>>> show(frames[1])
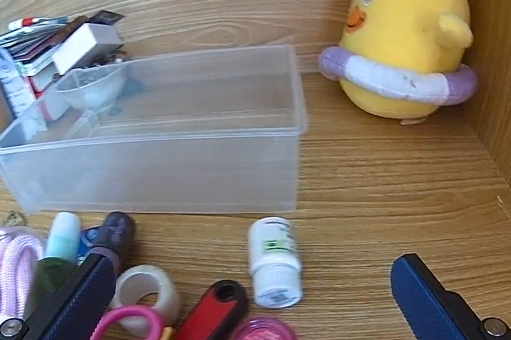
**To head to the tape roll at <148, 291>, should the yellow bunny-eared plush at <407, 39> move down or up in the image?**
down

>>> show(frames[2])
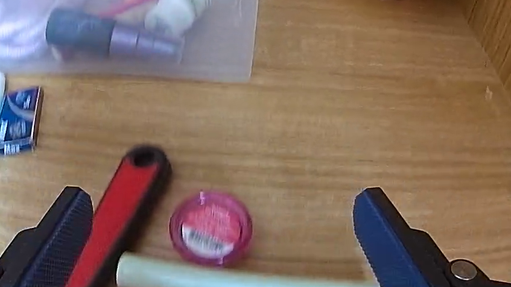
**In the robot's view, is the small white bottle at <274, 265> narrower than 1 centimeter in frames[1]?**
No.

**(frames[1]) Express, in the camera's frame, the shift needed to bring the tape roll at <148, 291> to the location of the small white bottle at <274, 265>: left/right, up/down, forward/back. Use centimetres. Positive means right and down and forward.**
7.6, -2.4, -1.4

